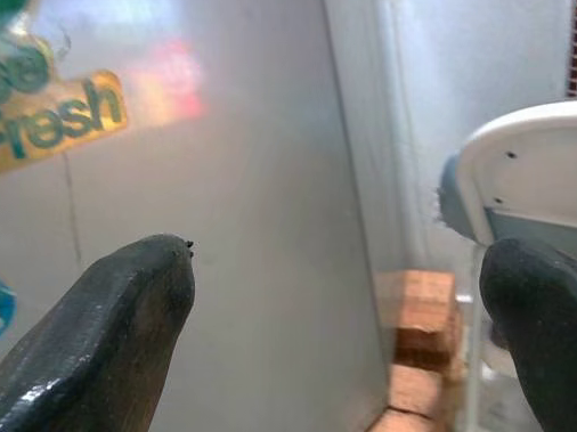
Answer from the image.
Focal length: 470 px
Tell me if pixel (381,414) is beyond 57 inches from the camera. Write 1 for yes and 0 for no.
0
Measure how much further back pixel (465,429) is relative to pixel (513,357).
Depth difference is 25 inches.
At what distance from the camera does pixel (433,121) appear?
About 37 inches.
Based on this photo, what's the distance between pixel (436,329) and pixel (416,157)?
Best guess: 14 inches.
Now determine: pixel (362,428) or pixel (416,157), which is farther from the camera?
Pixel (416,157) is the more distant one.
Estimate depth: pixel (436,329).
It's about 36 inches away.
